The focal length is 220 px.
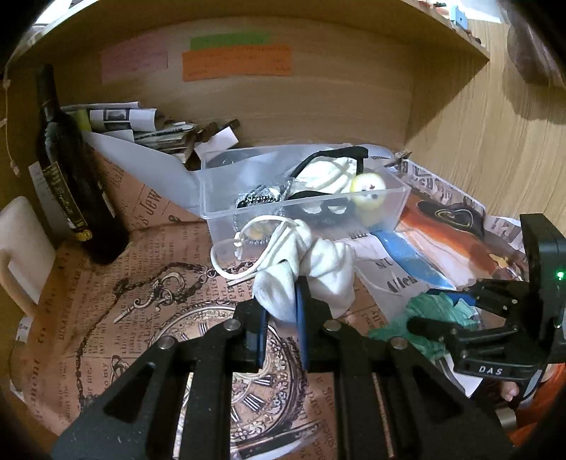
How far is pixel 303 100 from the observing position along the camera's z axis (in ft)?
1.249

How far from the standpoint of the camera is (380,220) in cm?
27.3

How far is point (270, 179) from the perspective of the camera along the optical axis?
379 millimetres

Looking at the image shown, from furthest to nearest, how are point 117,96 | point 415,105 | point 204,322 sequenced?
point 415,105 → point 117,96 → point 204,322

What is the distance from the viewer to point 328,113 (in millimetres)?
408

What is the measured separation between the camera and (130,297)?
0.184 metres

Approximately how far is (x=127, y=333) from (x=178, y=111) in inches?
14.72

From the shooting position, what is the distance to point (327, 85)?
366 mm

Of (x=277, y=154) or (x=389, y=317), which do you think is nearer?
(x=389, y=317)

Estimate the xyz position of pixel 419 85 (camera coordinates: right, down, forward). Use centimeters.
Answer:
(33.1, -34.6, 35.9)

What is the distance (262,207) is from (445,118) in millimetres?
448

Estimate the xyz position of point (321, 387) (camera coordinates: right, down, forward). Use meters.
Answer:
(0.030, 0.120, 0.130)

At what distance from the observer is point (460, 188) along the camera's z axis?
13.16 inches

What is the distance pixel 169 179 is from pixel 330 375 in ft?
1.011

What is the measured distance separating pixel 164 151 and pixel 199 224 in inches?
4.97

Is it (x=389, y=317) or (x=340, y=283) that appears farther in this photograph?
(x=389, y=317)

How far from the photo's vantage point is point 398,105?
1.357 feet

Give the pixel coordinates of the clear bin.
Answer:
(389,209)

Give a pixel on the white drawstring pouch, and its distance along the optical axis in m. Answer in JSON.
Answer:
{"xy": [311, 265], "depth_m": 0.131}
